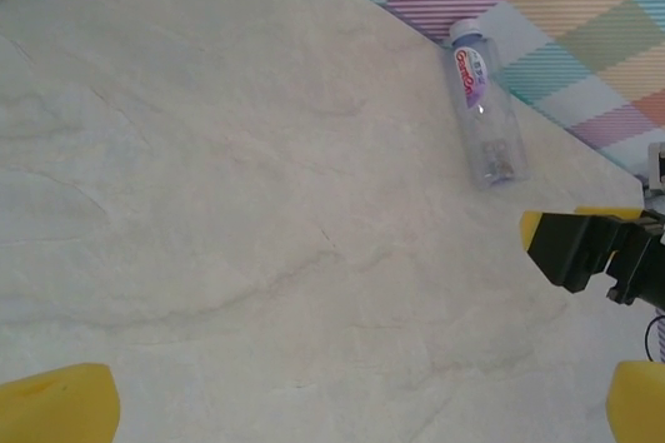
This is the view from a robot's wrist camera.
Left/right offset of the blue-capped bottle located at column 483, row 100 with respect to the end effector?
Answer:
right by 128 mm
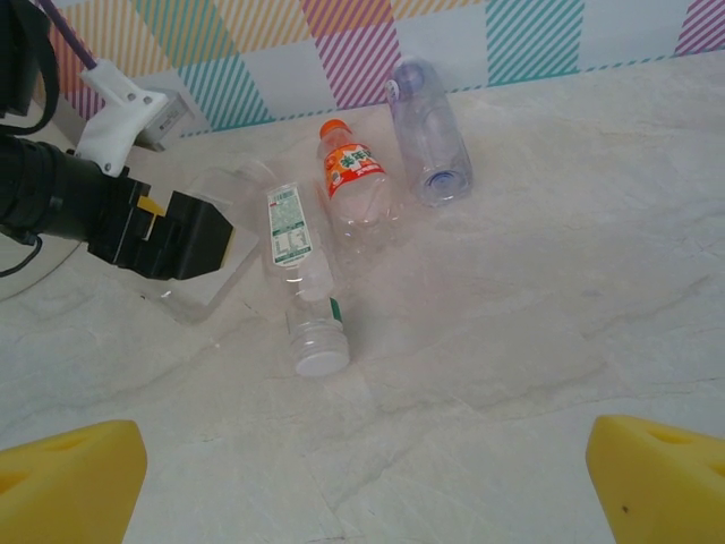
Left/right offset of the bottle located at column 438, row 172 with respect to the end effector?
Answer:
right by 64 mm
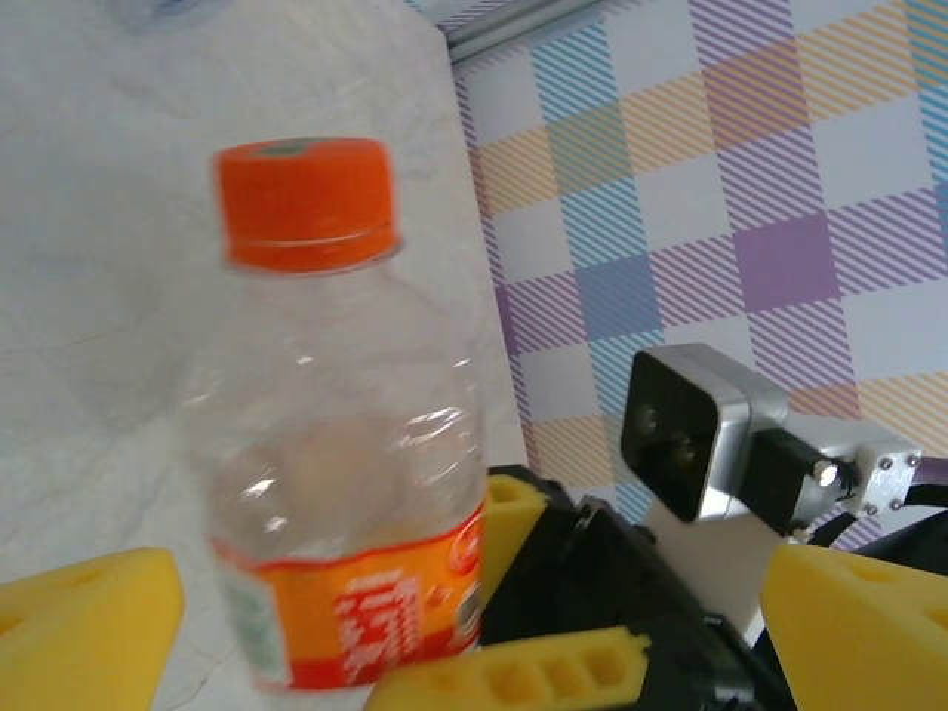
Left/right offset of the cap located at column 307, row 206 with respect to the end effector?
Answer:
left by 27 mm
